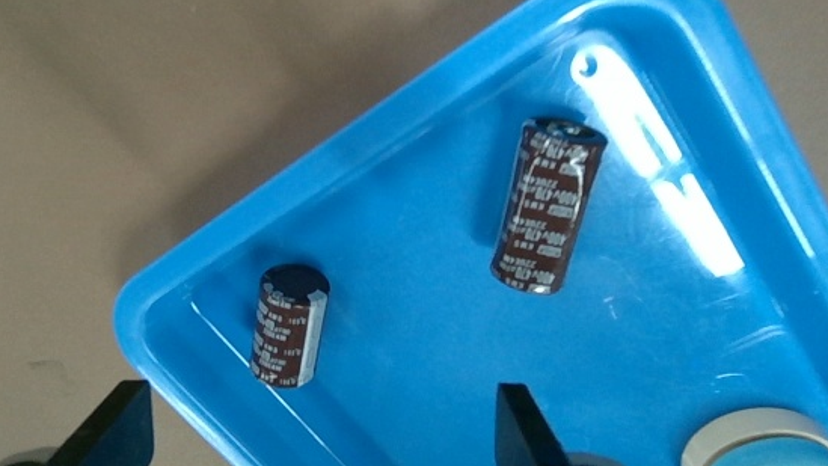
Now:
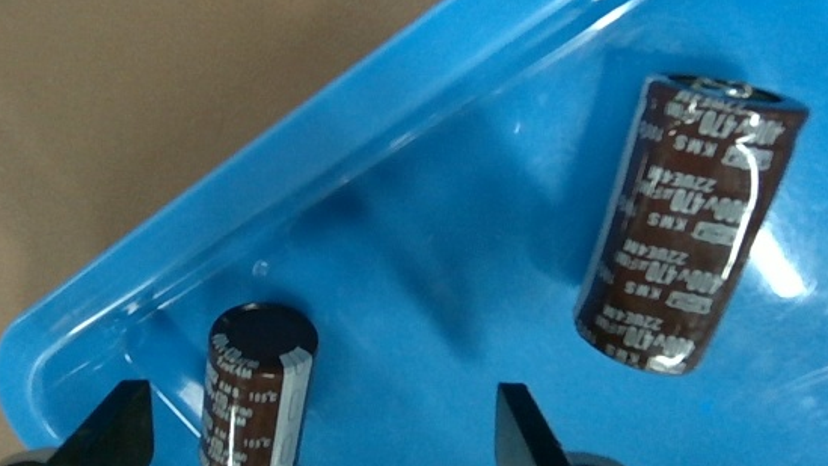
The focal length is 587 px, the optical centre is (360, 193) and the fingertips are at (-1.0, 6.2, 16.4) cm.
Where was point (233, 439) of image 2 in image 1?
[277, 350]
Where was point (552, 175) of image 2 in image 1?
[475, 177]
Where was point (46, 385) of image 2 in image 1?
[146, 324]
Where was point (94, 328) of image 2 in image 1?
[182, 283]
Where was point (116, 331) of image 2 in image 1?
[188, 287]
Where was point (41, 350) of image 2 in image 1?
[146, 299]
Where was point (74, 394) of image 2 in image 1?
[163, 331]
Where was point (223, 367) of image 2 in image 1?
[272, 302]
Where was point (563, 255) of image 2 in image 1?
[482, 226]
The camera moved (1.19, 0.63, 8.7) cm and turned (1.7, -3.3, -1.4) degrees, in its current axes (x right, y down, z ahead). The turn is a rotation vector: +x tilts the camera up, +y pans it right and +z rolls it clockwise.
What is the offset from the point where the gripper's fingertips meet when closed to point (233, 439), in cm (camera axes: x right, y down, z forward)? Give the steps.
Same point in image 1: (277, 350)
Lens distortion: small
Without the rotation = (277, 350) rotated by (-1.7, 3.3, 1.4) degrees = (307, 366)
Disparity in x = 307 - 233 = 74 px
Pixels from centre = 307 - 360 = -53 px
Depth = (focal length · move right - pixels from centre · move ahead) / disparity = (587 · 1.19 - (-53) · 8.7) / 74 = (698.53 - (-461.1)) / 74 = 1159.63 / 74 = 15.7 cm
Right of the camera = (x - centre x) · depth / focal length = (233 - 360) · 15.7 / 587 = -3.4 cm
Down from the camera = (y - centre y) · depth / focal length = (439 - 193) · 15.7 / 587 = 6.6 cm
From the fingertips = (right, down, depth) - fingertips = (-3.4, 6.6, 15.7) - (-1.0, 6.2, 16.4) = (-2.4, 0.4, -0.7) cm
Between the fingers? maybe
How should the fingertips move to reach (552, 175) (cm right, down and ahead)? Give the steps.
Same point in image 1: (475, 177)
Lens distortion: small
Without the rotation = (475, 177) rotated by (-1.7, 3.3, 1.4) degrees = (511, 198)
Disparity in x = 511 - 552 = -41 px
Pixels from centre = 511 - 360 = 151 px
Depth = (focal length · move right - pixels from centre · move ahead) / disparity = (587 · 1.19 - 151 · 8.7) / (-41) = (698.53 - 1313.7) / (-41) = -615.17 / (-41) = 15.0 cm
Right of the camera = (x - centre x) · depth / focal length = (552 - 360) · 15.0 / 587 = 4.9 cm
Down from the camera = (y - centre y) · depth / focal length = (175 - 193) · 15.0 / 587 = -0.5 cm
From the fingertips = (right, down, depth) - fingertips = (4.9, -0.5, 15.0) - (-1.0, 6.2, 16.4) = (5.9, -6.7, -1.4) cm
Between the fingers? no
